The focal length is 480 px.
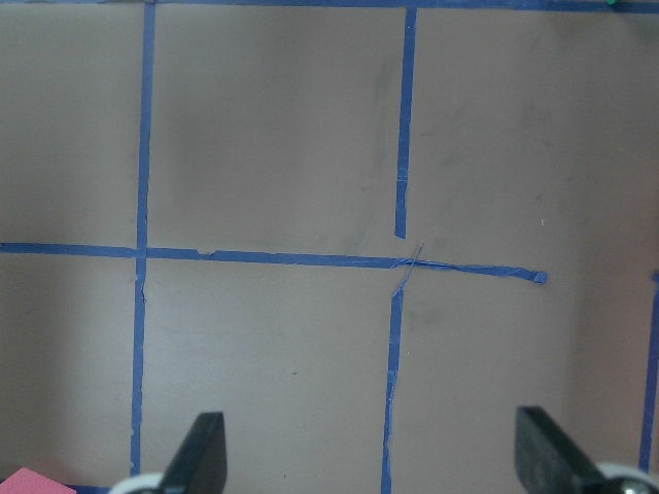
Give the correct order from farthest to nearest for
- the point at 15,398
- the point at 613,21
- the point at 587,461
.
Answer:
the point at 15,398, the point at 613,21, the point at 587,461

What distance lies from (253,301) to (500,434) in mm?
261

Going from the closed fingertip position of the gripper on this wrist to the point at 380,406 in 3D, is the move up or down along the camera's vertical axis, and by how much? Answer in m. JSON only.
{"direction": "down", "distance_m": 0.089}

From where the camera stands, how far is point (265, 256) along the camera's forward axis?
0.447 metres

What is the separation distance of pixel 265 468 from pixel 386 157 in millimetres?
314

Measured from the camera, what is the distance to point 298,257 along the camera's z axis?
0.446 m

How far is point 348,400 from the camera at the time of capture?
448 mm

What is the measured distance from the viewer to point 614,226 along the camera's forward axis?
431 millimetres

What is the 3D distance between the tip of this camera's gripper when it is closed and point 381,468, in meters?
0.327

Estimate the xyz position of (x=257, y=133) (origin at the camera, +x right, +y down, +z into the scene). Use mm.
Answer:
(-68, -107, 443)

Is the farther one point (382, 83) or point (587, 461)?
point (382, 83)

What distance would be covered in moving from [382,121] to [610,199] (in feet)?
0.711

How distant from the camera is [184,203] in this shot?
448 millimetres

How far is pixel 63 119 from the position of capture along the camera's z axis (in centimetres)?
45.0

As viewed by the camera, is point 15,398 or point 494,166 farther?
point 15,398

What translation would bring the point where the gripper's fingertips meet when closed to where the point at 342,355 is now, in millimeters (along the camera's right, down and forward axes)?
(-2, 42, 287)

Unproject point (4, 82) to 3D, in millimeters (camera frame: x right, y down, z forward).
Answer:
(-310, -158, 452)

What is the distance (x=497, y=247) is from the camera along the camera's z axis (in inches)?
17.19

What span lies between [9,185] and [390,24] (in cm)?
39.0

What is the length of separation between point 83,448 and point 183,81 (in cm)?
36.4

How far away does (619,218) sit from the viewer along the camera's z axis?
0.431 metres

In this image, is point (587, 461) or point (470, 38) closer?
point (587, 461)

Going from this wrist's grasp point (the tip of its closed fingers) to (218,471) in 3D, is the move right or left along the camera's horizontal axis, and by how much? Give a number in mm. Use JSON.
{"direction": "left", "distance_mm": 45}

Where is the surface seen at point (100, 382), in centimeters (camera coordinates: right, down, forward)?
(-22.2, 12.8, 45.9)

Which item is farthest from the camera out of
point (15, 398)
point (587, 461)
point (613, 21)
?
point (15, 398)

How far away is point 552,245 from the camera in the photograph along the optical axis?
1.425 feet

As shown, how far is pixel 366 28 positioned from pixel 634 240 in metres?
0.310
